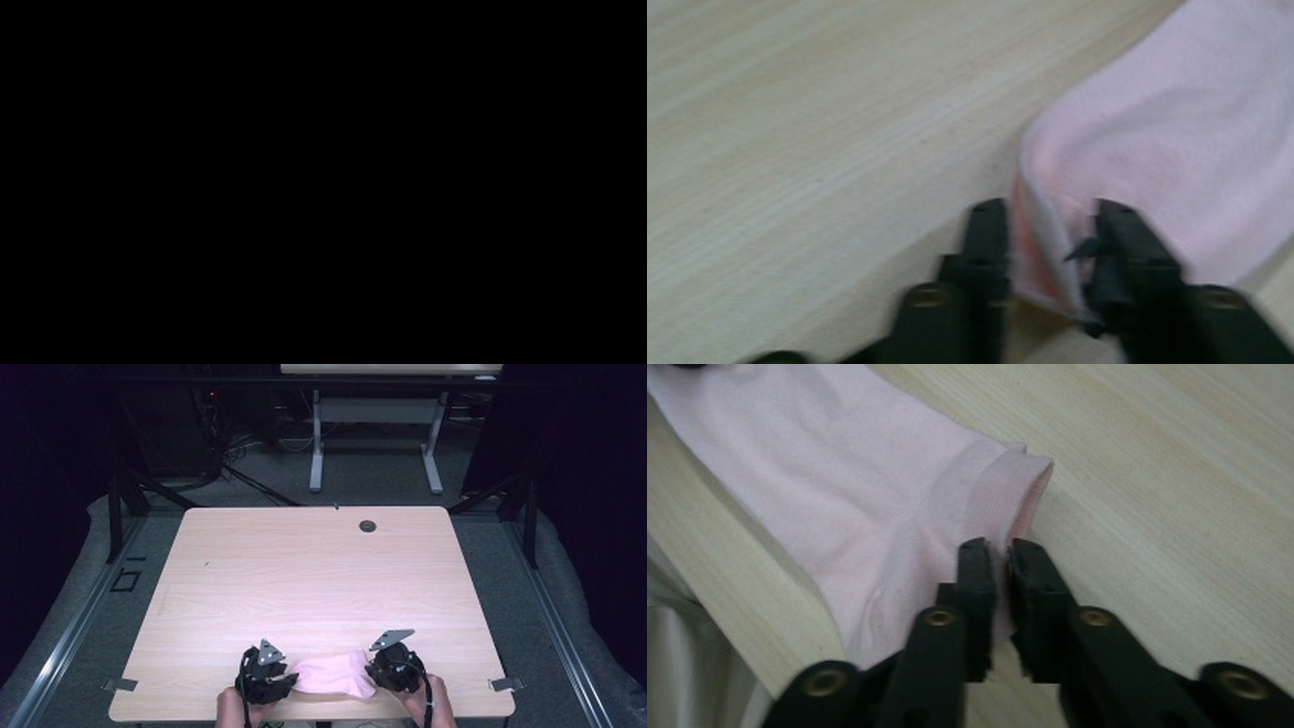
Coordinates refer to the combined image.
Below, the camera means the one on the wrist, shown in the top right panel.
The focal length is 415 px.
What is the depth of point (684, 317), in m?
0.12
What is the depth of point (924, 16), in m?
0.16
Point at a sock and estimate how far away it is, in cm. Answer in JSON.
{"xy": [1229, 128], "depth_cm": 14.2}
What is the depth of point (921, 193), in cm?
13.6
